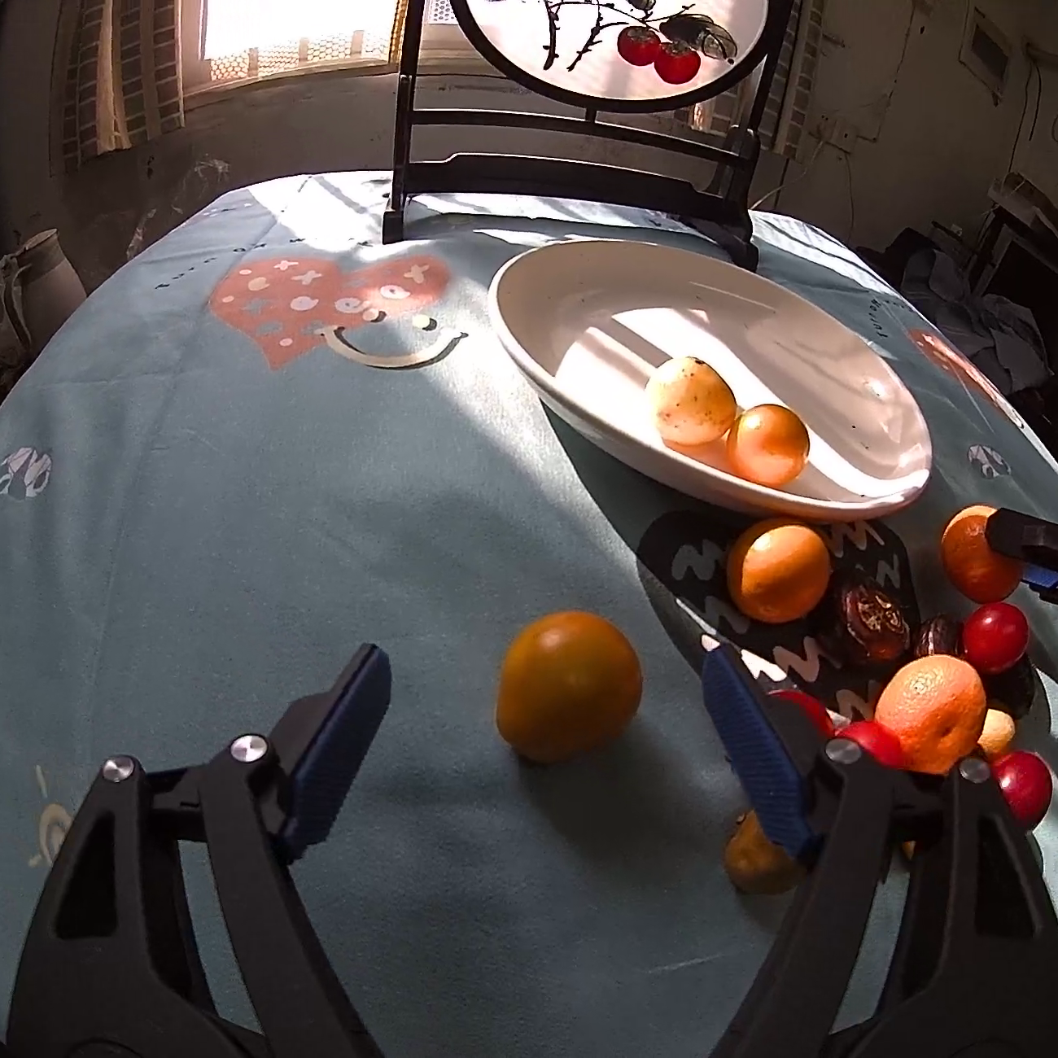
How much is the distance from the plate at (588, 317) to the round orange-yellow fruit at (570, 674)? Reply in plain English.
Around 224 mm, point to point.
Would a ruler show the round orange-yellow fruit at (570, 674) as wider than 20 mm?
yes
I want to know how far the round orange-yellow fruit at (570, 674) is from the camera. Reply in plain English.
I'd estimate 116 mm.
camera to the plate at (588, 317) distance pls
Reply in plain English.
It's roughly 277 mm from the lens.
